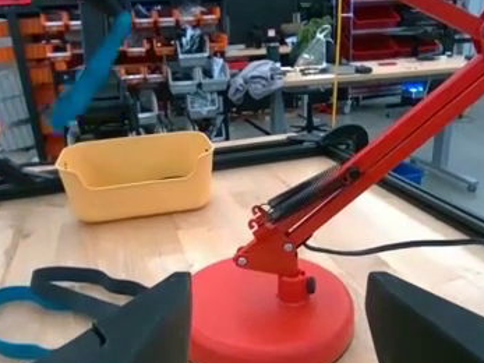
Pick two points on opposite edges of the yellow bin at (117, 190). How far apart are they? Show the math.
Physical size: about 18.6 cm
Edges: (63, 185), (211, 168)
Apparent size = sqrt((211 - 63)^2 + (185 - 168)^2) = 149 px
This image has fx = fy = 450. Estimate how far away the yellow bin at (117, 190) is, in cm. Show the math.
Distance = focal length * physical size / apparent size = 450 * 18.6 / 149 = 56.2 cm
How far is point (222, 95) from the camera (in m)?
2.277
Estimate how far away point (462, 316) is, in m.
0.079
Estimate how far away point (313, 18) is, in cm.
355.7
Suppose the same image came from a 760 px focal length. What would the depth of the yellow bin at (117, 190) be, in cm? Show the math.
Distance = focal length * physical size / apparent size = 760 * 18.6 / 149 = 94.9 cm
